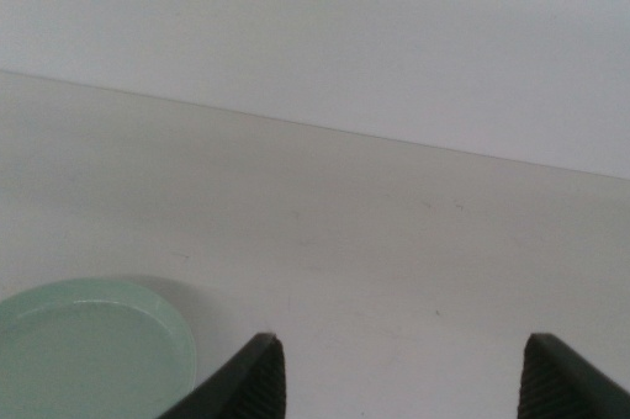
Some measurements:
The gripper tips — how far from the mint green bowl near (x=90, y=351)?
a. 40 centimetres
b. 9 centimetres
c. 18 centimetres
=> a. 40 centimetres
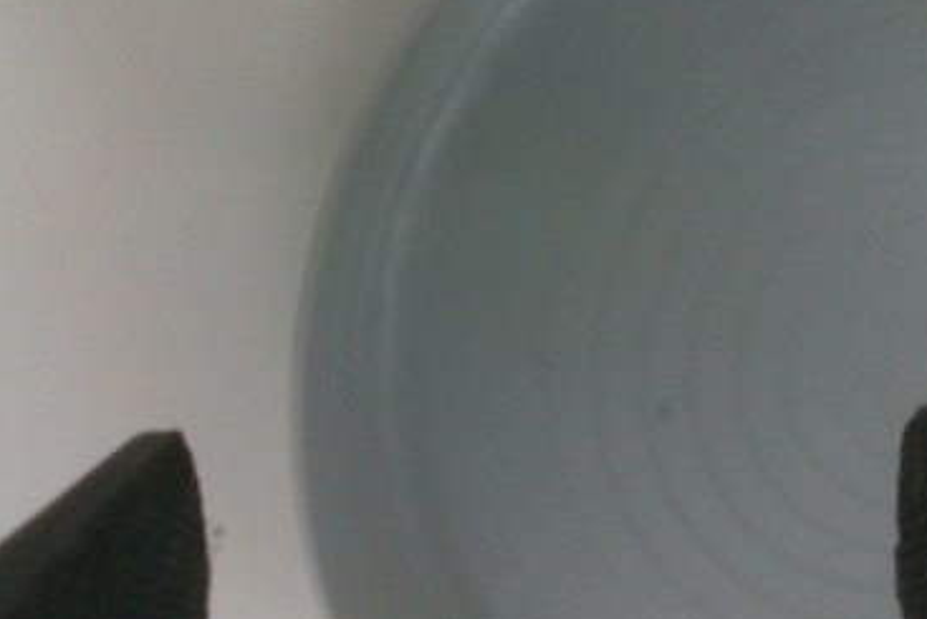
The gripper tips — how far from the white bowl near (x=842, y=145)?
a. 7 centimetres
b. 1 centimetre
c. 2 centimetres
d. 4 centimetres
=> a. 7 centimetres
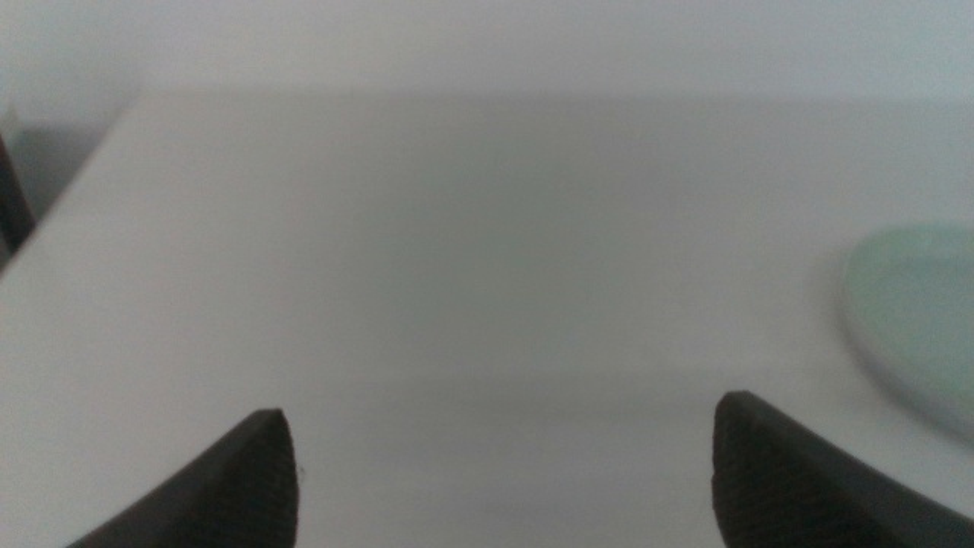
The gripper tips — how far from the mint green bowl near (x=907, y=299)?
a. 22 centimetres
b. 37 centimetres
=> b. 37 centimetres
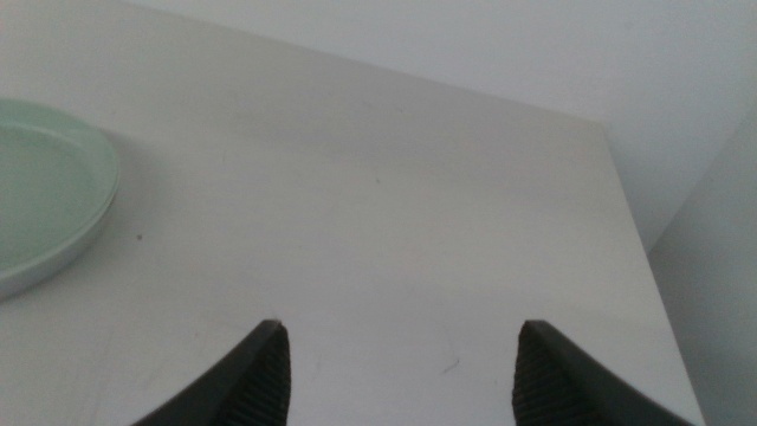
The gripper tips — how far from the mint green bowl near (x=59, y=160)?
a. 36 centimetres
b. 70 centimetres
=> a. 36 centimetres
